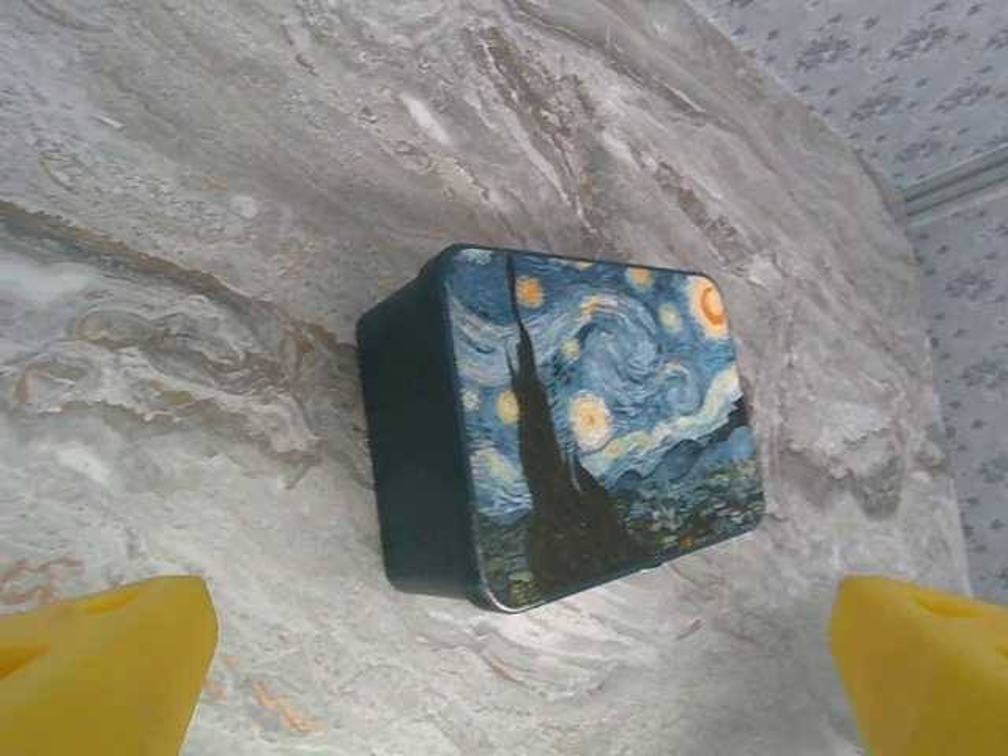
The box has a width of 12.7cm.
